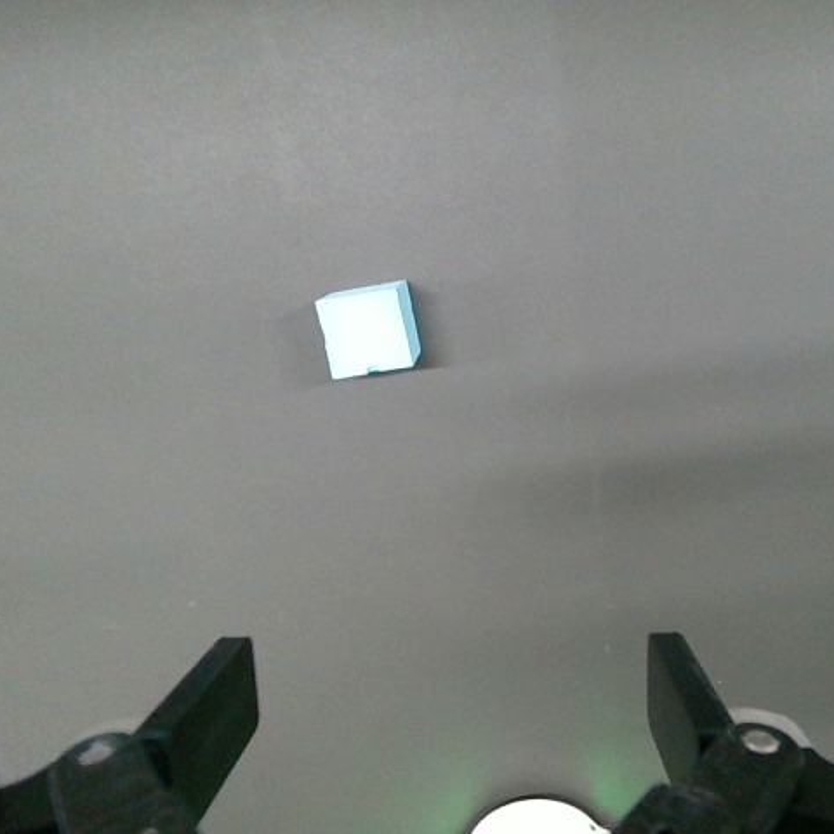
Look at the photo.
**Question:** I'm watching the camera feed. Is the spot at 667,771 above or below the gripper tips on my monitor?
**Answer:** Below.

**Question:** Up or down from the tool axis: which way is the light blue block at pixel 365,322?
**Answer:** Up.

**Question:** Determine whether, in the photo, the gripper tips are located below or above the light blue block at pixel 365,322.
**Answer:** Below.

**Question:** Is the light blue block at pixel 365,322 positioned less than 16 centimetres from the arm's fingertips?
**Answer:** Nope.

